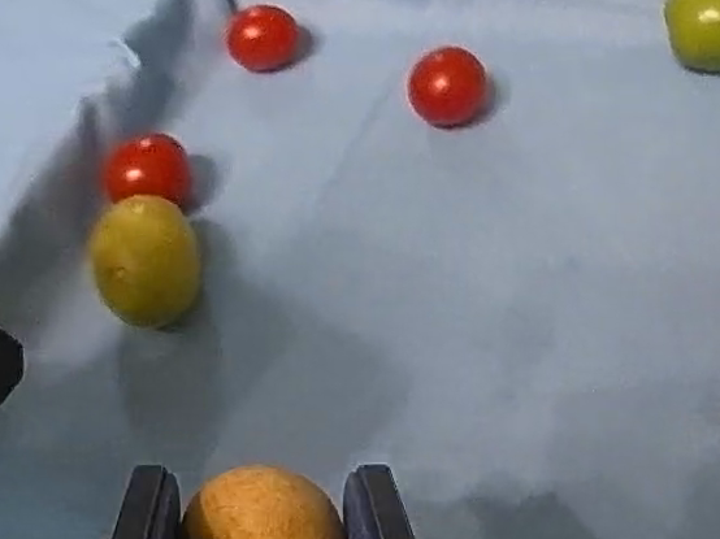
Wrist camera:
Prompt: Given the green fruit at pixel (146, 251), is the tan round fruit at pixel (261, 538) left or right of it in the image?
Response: right

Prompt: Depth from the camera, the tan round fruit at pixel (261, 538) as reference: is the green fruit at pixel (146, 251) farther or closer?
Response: farther

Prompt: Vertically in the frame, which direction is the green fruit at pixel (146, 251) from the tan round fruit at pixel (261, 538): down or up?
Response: up

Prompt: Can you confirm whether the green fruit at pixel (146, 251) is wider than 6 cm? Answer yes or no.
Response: no

